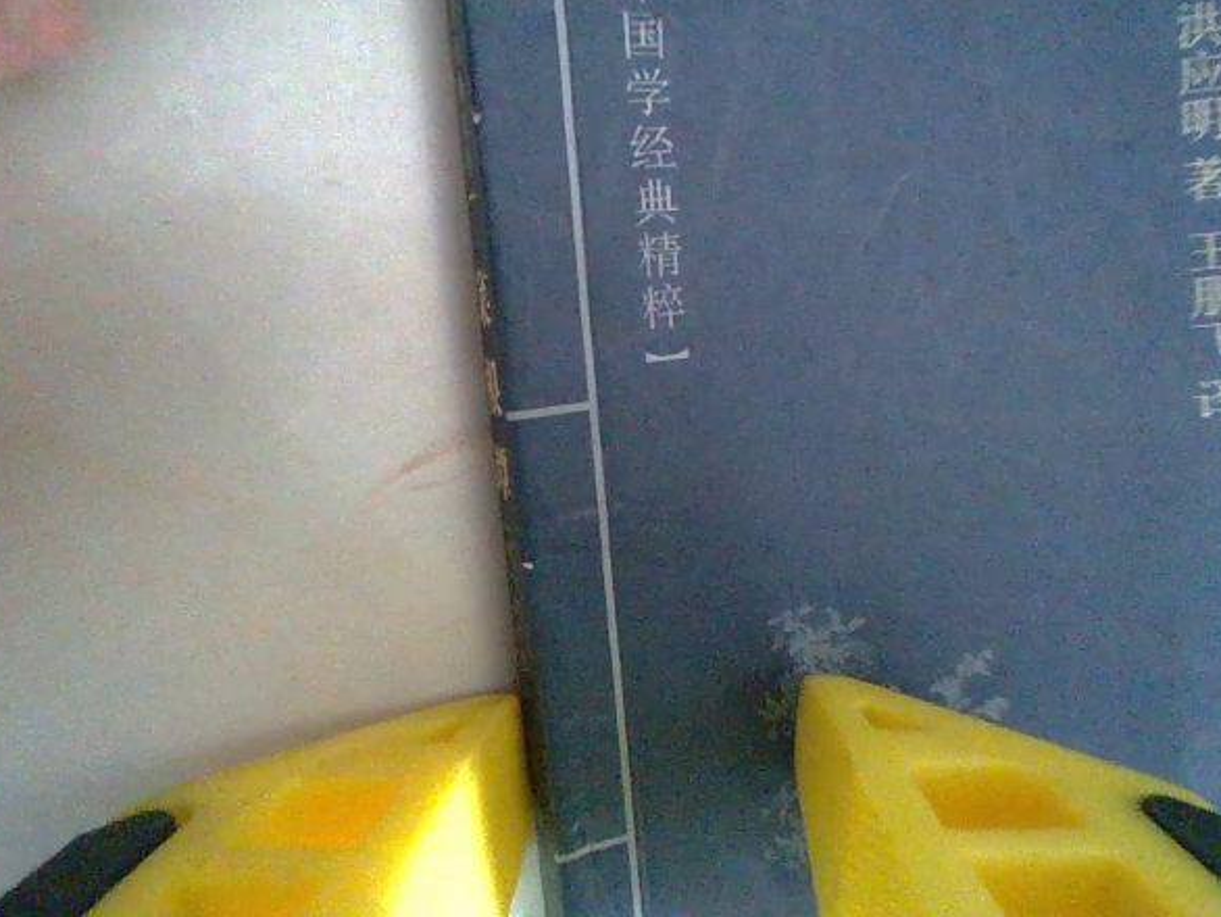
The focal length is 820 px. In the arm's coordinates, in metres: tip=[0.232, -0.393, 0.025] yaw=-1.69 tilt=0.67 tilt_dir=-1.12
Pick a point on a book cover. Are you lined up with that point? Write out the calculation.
Book cover: at (909, 334)
Spot straight below the gripper: (652, 720)
Error right in the picture ≈ 0.027 m
Error up in the picture ≈ 0.043 m
Picture right, in the arm's axes = (cos(yaw), sin(yaw)) = (cos(-1.69), sin(-1.69)) = (-0.119, -0.993)
Picture up, in the arm's axes = (-sin(yaw), cos(yaw)) = (0.993, -0.119)
Move = error right × picture right + error up × picture up = 0.027 × (-0.119, -0.993) + 0.043 × (0.993, -0.119) = (0.039, -0.032) m
Target = tip + move = (0.232, -0.393) + (0.039, -0.032) = (0.271, -0.425) m
Distance to move = √(0.039² + (-0.032)²) = 0.050 m
Lined up (within 0.02 m)? 0.050 ≥ 0.02, so no
